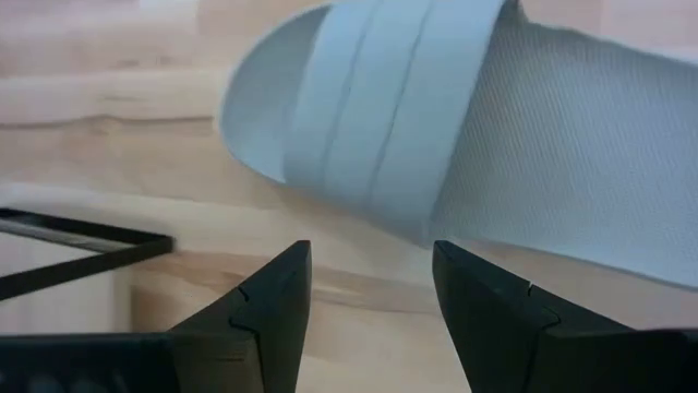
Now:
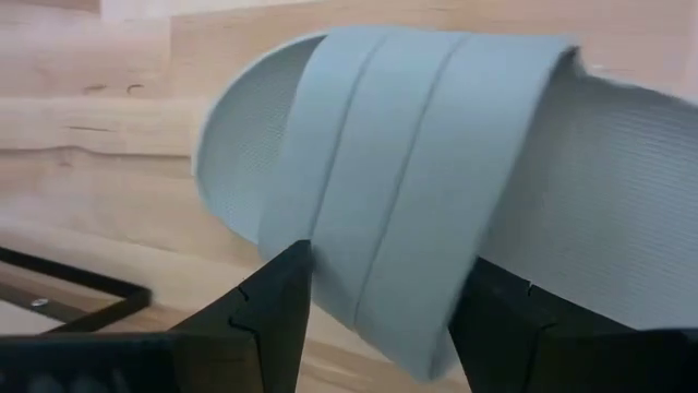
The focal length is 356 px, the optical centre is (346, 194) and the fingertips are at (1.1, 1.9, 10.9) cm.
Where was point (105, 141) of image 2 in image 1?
[134, 108]
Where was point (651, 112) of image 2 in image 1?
[578, 49]
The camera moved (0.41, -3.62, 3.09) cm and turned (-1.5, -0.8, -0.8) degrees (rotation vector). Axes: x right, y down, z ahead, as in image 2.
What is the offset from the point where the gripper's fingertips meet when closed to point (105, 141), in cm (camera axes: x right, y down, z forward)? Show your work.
Same point in image 1: (134, 108)
Lens distortion: small
Corrected for the turn = (134, 108) rotated by (1.5, 0.8, 0.8) degrees = (141, 96)
Disparity in y = 96 − 141 = -45 px
Pixels from centre = 96 − 194 = -98 px
Depth = (focal length × move down − pixels from centre × move ahead) ÷ disparity = (356 × (-3.62) − (-98) × 3.09) ÷ (-45) = (-1288.72 − (-302.82)) ÷ (-45) = -985.9 ÷ (-45) = 21.9 cm
Right of the camera ≈ -15.1 cm
Down from the camera ≈ -3.3 cm
From the fingertips = (right, down, depth) − fingertips = (-15.1, -3.3, 21.9) − (1.1, 1.9, 10.9) = (-16.2, -5.2, 11.0) cm
Between the fingers? no
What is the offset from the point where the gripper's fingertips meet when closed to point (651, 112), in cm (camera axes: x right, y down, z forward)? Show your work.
Same point in image 1: (578, 49)
Lens distortion: small
Corrected for the turn = (578, 49) rotated by (1.5, 0.8, 0.8) degrees = (590, 40)
Disparity in y = 40 − 112 = -72 px
Pixels from centre = 40 − 194 = -154 px
Depth = (focal length × move down − pixels from centre × move ahead) ÷ disparity = (356 × (-3.62) − (-154) × 3.09) ÷ (-72) = (-1288.72 − (-475.86)) ÷ (-72) = -812.86 ÷ (-72) = 11.3 cm
Right of the camera = (x − centre x) × depth ÷ focal length = (651 − 346) × 11.3 ÷ 356 = 9.7 cm
Down from the camera = (y − centre y) × depth ÷ focal length = (112 − 194) × 11.3 ÷ 356 = -2.6 cm
From the fingertips = (right, down, depth) − fingertips = (9.7, -2.6, 11.3) − (1.1, 1.9, 10.9) = (8.6, -4.5, 0.4) cm
Between the fingers? no
